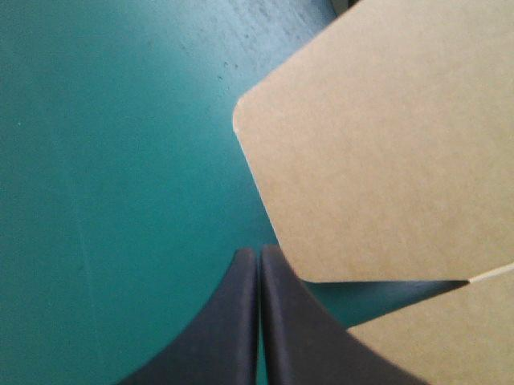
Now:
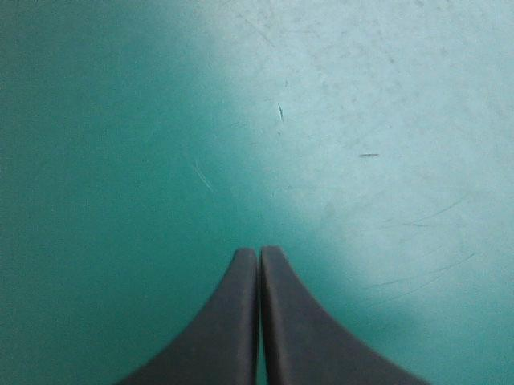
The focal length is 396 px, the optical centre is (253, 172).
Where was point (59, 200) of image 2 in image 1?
[163, 298]
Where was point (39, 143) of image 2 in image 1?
[143, 260]
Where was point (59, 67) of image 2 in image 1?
[147, 205]
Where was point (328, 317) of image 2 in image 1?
on the gripper
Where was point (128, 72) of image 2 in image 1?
[194, 201]
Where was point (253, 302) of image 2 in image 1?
on the gripper
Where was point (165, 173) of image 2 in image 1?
hidden
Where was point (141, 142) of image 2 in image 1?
[211, 249]
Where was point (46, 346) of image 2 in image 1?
out of view
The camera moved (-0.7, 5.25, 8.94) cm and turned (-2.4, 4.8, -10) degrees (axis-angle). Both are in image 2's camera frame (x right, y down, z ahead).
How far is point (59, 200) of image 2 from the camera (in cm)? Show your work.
In image 1: (163, 298)
Lens distortion: small
Corrected for the turn = (163, 298) rotated by (2.4, -4.8, 10) degrees = (109, 262)
Parallax in y = 262 - 200 = 62 px
Pixels from centre = 262 - 172 = 90 px
Depth = (focal length × move down - pixels from centre × move ahead) / parallax = (396 × 5.25 - 90 × 8.94) / 62 = (2079 - 804.6) / 62 = 1274.4 / 62 = 20.6 cm
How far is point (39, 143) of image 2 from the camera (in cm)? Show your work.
In image 1: (143, 260)
Lens distortion: small
Corrected for the turn = (143, 260) rotated by (2.4, -4.8, 10) degrees = (95, 221)
Parallax in y = 221 - 143 = 78 px
Pixels from centre = 221 - 172 = 49 px
Depth = (focal length × move down - pixels from centre × move ahead) / parallax = (396 × 5.25 - 49 × 8.94) / 78 = (2079 - 438.06) / 78 = 1640.94 / 78 = 21.0 cm
